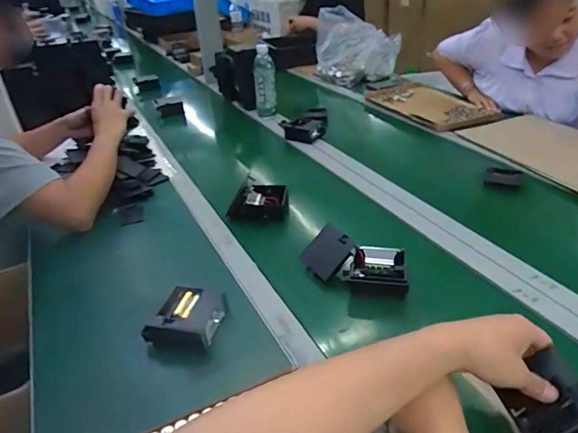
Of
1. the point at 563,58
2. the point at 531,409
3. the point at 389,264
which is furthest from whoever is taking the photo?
the point at 563,58

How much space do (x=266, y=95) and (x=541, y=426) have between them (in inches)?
44.31

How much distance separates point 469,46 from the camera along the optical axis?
1386 mm

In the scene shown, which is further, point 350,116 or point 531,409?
point 350,116

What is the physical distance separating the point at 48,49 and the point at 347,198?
3.300 ft

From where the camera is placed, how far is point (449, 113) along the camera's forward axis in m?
1.381

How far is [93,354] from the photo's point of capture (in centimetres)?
64.6

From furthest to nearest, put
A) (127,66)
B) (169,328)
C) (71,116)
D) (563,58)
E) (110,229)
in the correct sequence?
(127,66) > (563,58) > (71,116) > (110,229) > (169,328)

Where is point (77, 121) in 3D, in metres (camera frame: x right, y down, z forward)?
(-0.536, -0.242, 1.111)

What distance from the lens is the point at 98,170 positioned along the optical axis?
0.994 meters

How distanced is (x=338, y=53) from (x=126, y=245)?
127.2cm

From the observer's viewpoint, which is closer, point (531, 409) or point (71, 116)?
point (531, 409)

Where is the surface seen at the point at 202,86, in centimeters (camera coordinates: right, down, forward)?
(-35.0, -52.9, 174.3)

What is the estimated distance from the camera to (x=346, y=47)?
176.3 centimetres

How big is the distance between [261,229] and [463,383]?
471 mm

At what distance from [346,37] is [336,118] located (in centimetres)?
33.8

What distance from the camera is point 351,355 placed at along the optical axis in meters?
0.393

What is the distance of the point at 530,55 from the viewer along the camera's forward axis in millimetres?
1266

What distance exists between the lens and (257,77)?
4.297ft

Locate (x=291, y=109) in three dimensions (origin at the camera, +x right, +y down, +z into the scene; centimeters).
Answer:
(1.1, -47.2, 187.3)

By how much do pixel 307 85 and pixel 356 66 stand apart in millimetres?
224

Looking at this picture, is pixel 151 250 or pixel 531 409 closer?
pixel 531 409

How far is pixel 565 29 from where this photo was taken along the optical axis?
113.7cm
